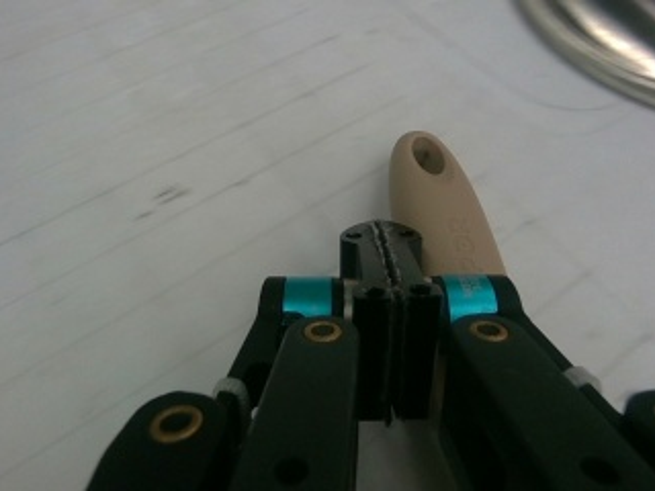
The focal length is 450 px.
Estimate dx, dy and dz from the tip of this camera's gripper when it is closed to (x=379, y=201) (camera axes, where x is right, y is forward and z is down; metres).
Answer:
(0.005, 0.010, -0.021)

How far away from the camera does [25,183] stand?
0.13 m

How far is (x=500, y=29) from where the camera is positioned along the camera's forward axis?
158mm

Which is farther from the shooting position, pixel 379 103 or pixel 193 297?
pixel 379 103

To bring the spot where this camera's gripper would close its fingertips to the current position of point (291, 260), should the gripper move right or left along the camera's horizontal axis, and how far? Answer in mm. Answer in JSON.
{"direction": "left", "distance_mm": 19}

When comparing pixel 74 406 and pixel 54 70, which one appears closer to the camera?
pixel 74 406

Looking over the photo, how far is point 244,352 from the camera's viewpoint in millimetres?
72

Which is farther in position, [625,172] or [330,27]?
[330,27]

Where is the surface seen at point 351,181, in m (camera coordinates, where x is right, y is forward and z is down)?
(0.007, 0.126, -0.018)

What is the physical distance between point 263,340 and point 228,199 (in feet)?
0.20

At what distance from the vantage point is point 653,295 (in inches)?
4.31

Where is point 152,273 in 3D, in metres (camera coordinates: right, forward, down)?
(-0.044, 0.113, 0.007)

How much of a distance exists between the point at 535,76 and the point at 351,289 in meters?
0.11

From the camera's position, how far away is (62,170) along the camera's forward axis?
0.13 meters

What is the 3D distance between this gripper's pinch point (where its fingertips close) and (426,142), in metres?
0.04

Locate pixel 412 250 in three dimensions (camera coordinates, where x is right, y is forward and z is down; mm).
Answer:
(17, 89, 1)

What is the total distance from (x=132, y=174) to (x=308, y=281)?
7.5 centimetres

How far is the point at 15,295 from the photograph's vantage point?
4.36 inches

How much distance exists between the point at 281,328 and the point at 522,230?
7.5 centimetres

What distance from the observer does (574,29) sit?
0.503ft

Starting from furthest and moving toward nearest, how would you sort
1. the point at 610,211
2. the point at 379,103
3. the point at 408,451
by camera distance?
the point at 379,103, the point at 610,211, the point at 408,451

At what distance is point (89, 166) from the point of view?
0.13 m

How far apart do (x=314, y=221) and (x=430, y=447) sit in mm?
61

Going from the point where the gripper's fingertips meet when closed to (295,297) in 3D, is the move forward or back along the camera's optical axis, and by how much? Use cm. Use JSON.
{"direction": "back", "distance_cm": 3.2}

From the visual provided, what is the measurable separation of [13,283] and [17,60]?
0.300 feet

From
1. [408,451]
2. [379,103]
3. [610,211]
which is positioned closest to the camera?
[408,451]

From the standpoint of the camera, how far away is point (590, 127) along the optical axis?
13.5cm
